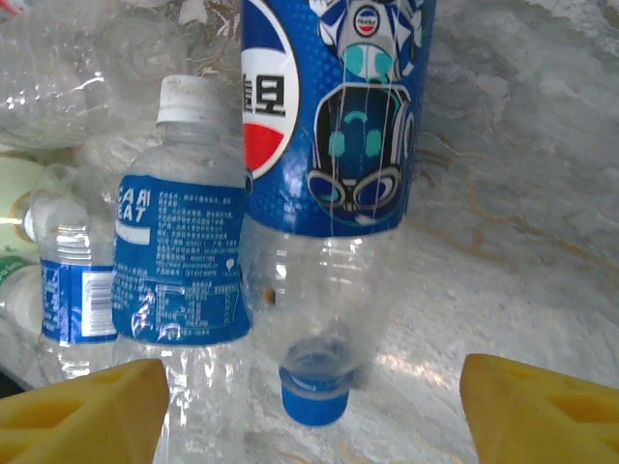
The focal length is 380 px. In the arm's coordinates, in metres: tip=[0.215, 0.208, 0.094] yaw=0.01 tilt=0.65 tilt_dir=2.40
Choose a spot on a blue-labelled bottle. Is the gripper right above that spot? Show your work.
Blue-labelled bottle: pixel (334, 68)
Where the gripper would land: (403, 310)
Offset right in the picture ≈ 0.007 m, ignoring height (the point only appears left of the landing spot because of the viewpoint)
Offset up in the picture ≈ 0.075 m
Picture right, in the arm's axes = (cos(yaw), sin(yaw)) = (cos(0.01), sin(0.01)) = (1.000, 0.010)
Picture up, in the arm's axes = (-sin(yaw), cos(yaw)) = (-0.010, 1.000)
Move = offset right · picture right + offset up · picture up = 0.007 · (1.000, 0.010) + 0.075 · (-0.010, 1.000) = (0.006, 0.075) m
New position = tip + move = (0.215, 0.208) + (0.006, 0.075) = (0.221, 0.283) m
Distance to move = √(0.006² + 0.075²) = 0.075 m
Lined up (within 0.02 m)? 0.075 ≥ 0.02, so no
